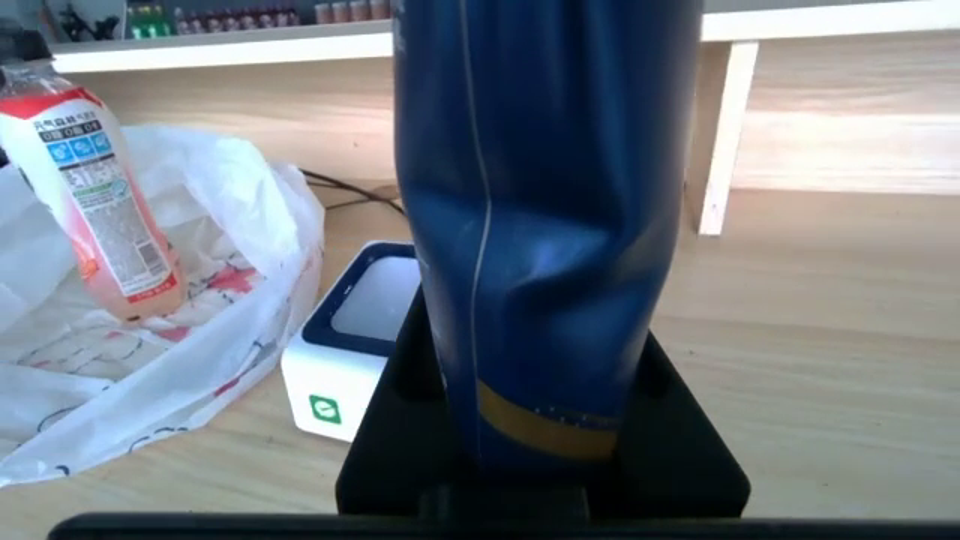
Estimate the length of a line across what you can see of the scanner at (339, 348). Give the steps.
Physical span ~ 12.2 cm
Endpoints: (302, 430), (389, 242)
Span in the image = sqrt((389 - 302)**2 + (430 - 242)**2) = 207 px
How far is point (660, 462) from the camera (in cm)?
6.8
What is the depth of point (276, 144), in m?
0.605
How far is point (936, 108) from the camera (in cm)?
39.4
